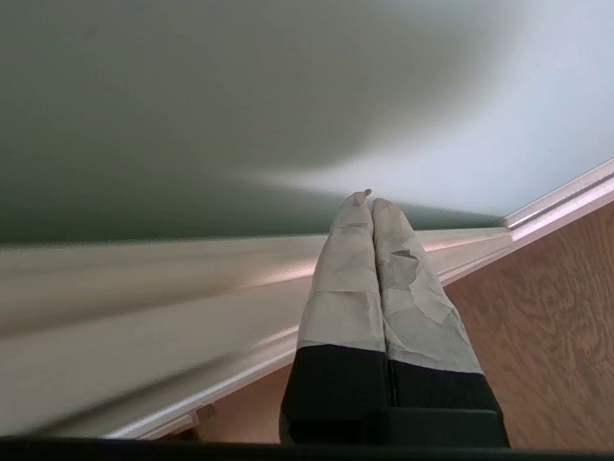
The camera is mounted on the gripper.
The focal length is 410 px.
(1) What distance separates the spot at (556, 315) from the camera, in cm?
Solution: Maybe 67.8 cm.
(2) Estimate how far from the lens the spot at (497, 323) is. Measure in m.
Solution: I'd estimate 0.727 m.
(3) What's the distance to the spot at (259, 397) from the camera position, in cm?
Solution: The camera is 100.0 cm from the spot at (259, 397).
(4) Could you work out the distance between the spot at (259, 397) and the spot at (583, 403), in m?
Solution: About 0.681 m.
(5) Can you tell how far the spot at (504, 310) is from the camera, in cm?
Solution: The spot at (504, 310) sits about 72.2 cm away.
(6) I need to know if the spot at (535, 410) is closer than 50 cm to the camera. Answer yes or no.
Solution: No
